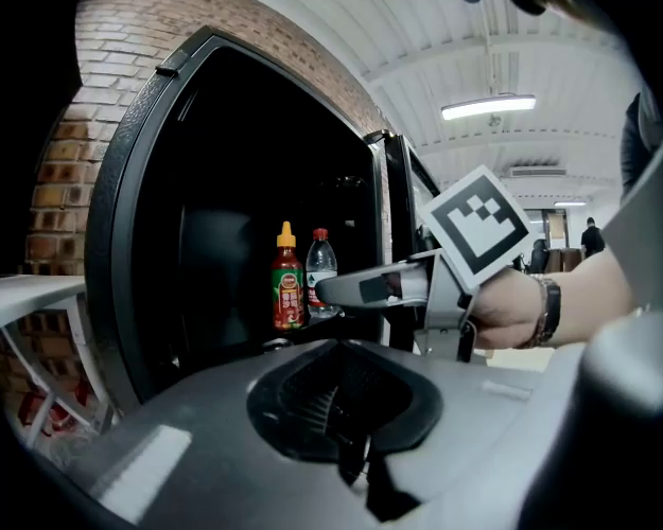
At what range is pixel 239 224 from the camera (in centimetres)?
39.1

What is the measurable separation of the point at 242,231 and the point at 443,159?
3.718 meters

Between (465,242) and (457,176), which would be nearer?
(465,242)

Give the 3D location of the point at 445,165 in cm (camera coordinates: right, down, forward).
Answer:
(236.9, -208.1, 260.9)

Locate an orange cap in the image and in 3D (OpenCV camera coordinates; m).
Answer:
[286, 241], at (-0.073, -0.039, 0.255)

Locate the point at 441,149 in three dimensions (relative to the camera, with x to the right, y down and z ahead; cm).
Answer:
(192.1, -201.7, 209.9)

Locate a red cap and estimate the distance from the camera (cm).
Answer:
(320, 234), 31.4 cm

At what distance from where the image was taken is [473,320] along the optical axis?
0.329 feet

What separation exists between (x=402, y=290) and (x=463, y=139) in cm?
351.7

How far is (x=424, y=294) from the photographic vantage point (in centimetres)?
11.2

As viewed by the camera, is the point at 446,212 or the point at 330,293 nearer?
the point at 446,212

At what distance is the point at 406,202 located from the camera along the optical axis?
262 millimetres

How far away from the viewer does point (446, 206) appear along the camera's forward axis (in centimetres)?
9.2

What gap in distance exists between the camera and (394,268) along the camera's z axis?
0.119 metres

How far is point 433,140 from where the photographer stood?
2070 mm

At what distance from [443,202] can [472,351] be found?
12.6 centimetres

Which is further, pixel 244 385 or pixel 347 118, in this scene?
pixel 347 118

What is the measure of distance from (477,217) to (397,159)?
0.259 meters

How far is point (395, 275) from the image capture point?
0.122m
